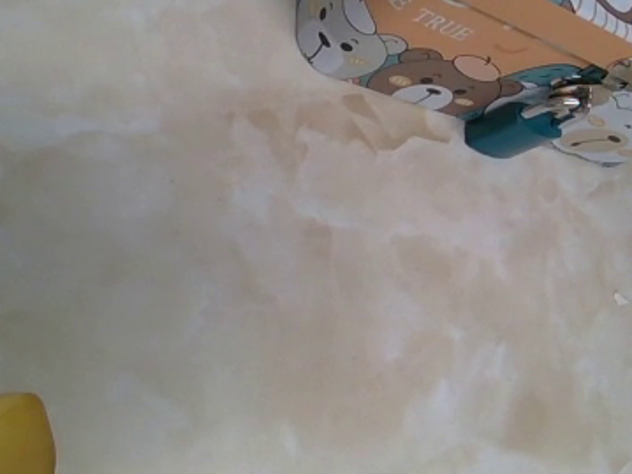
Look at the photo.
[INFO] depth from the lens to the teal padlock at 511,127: 23.5 centimeters
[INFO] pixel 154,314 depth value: 17.5 centimeters
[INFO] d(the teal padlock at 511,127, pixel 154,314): 13.5 centimeters
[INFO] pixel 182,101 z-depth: 19.0 centimeters
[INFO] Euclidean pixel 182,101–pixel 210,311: 5.8 centimeters
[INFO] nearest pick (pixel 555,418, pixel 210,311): pixel 210,311
